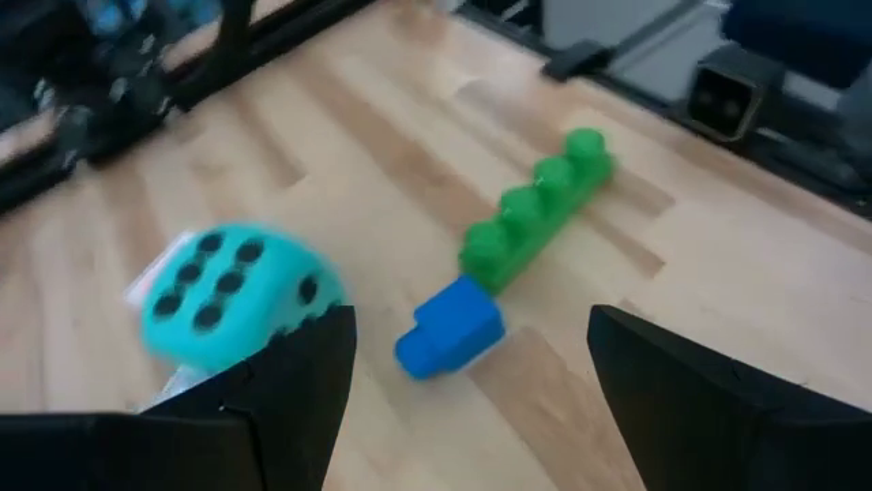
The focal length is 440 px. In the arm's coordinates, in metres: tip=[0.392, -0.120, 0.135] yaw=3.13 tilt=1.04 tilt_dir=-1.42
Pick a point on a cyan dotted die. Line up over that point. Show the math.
Cyan dotted die: pixel (243, 284)
Spot straight below the gripper: (537, 461)
Error right in the picture: about -0.124 m
Error up in the picture: about 0.068 m
Picture right, in the arm's axes = (cos(yaw), sin(yaw)) = (cos(3.13), sin(3.13)) = (-1.000, 0.012)
Picture up, in the arm's axes = (-sin(yaw), cos(yaw)) = (-0.012, -1.000)
Move = error right * picture right + error up * picture up = -0.124 * (-1.000, 0.012) + 0.068 * (-0.012, -1.000) = (0.123, -0.069) m
New position = tip + move = (0.392, -0.120) + (0.123, -0.069) = (0.515, -0.189) m
Distance to move = sqrt(0.123^2 + (-0.069)^2) = 0.141 m
Lined up to begin with (within 0.02 m)? 0.141 >= 0.02, so no
